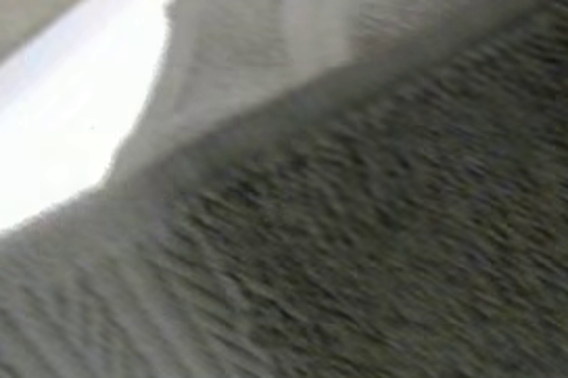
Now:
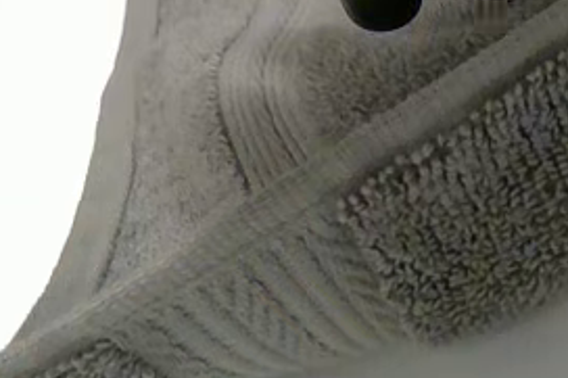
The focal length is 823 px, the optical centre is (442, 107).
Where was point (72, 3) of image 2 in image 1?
[113, 103]
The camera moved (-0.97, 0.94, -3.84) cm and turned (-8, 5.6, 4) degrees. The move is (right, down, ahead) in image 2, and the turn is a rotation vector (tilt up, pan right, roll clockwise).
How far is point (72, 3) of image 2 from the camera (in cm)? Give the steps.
Same point in image 1: (113, 103)
Lens distortion: small
With the camera's turn undone = (113, 103) rotated by (8, -5.6, -4) degrees = (9, 12)
Parallax in x = 9 - 72 = -63 px
Pixels from centre = 9 - 442 = -433 px
Depth = (focal length × move right - pixels from centre × move ahead) / parallax = (823 × (-0.97) - (-433) × (-3.84)) / (-63) = (-798.31 - 1662.72) / (-63) = -2461.03 / (-63) = 39.1 cm
